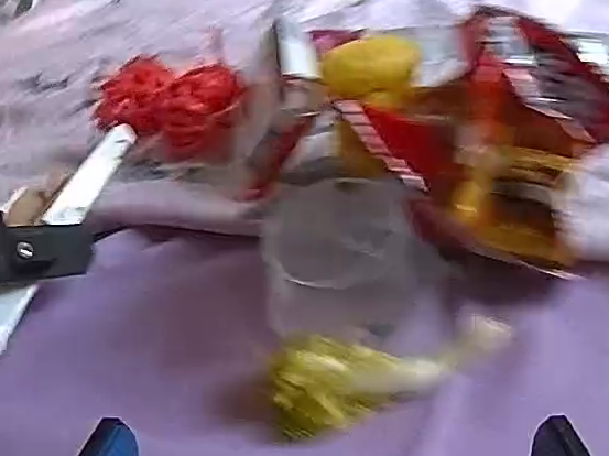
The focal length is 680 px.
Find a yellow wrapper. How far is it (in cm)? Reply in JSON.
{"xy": [336, 376], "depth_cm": 18.7}
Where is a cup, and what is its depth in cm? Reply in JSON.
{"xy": [336, 263], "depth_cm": 19.7}
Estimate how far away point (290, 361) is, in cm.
18.9
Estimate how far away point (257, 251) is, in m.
0.253
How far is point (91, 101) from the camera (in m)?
0.395
